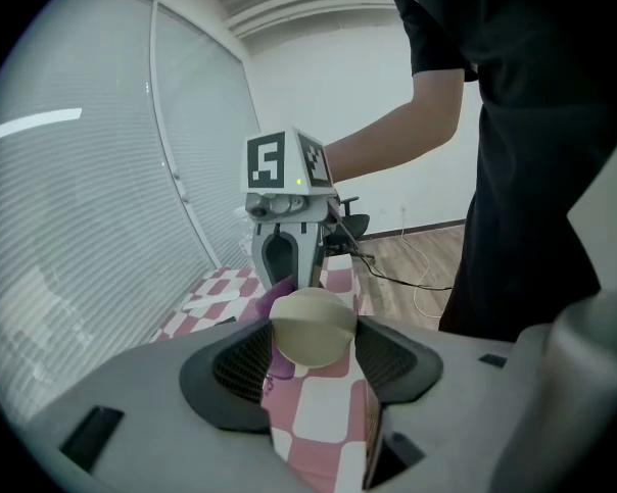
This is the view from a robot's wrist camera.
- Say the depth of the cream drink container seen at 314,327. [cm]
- 9.9 centimeters, roughly.
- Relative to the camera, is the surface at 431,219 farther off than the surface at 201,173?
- Yes
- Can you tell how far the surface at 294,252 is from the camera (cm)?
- That's 16.9 centimeters.
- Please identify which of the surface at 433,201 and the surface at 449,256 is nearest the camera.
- Looks like the surface at 449,256.
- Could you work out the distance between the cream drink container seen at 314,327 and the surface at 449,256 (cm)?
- 181.6 centimeters or so.
